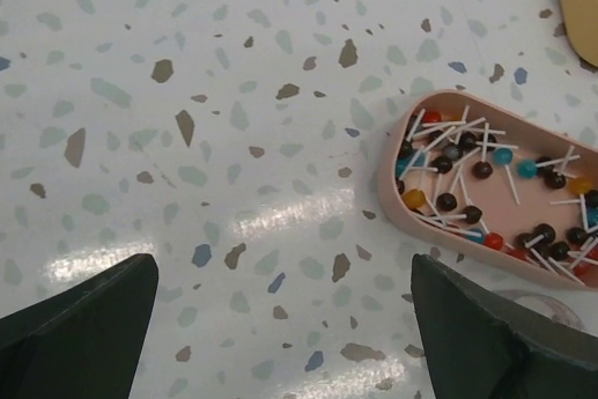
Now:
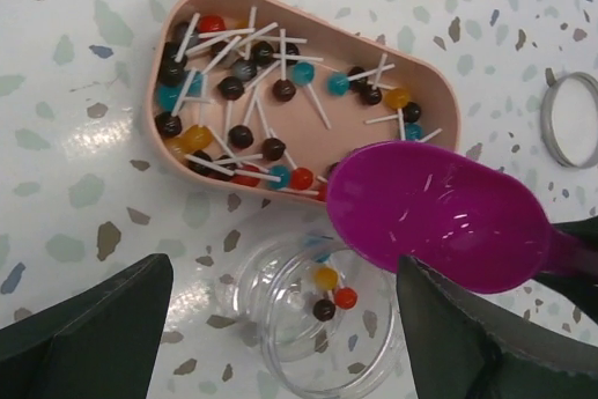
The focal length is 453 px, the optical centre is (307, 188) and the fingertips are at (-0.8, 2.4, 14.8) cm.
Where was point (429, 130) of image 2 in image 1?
out of view
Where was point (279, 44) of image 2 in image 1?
[482, 134]
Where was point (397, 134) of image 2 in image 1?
[579, 216]
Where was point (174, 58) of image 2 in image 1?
[406, 139]
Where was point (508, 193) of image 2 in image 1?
out of view
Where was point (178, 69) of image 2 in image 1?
[408, 147]
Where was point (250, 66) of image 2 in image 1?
[458, 149]
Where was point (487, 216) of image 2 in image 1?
out of view
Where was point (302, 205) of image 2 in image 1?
[491, 265]
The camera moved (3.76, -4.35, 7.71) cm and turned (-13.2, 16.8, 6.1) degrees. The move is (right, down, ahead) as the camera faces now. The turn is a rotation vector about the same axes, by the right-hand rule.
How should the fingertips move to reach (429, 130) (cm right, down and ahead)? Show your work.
Same point in image 1: out of view, so can't triangulate
Depth by eye ≈ 30.8 cm
Right of the camera = (x − centre x) × depth / focal length = (429 − 307) × 30.8 / 453 = 8.3 cm
Down from the camera = (y − centre y) × depth / focal length = (130 − 188) × 30.8 / 453 = -3.9 cm
From the fingertips = (right, down, depth) − fingertips = (8.3, -3.9, 30.8) − (-0.8, 2.4, 14.8) = (9.1, -6.3, 16.0) cm
Between the fingers? no
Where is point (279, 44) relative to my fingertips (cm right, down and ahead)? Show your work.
Same point in image 1: (482, 134)
Lens distortion: small
With the camera's turn undone = (482, 134) rotated by (13.2, -16.8, -6.1) degrees = (335, 18)
Shift in x = 335 − 279 = 56 px
Pixels from centre = 335 − 307 = 28 px
Depth = (focal length × move right − pixels from centre × move ahead) / shift = (453 × 3.76 − 28 × 7.71) / 56 = (1703.28 − 215.88) / 56 = 1487.4 / 56 = 26.6 cm
Right of the camera = (x − centre x) × depth / focal length = (279 − 307) × 26.6 / 453 = -1.6 cm
Down from the camera = (y − centre y) × depth / focal length = (44 − 188) × 26.6 / 453 = -8.5 cm
From the fingertips = (right, down, depth) − fingertips = (-1.6, -8.5, 26.6) − (-0.8, 2.4, 14.8) = (-0.8, -10.9, 11.8) cm
Between the fingers? no
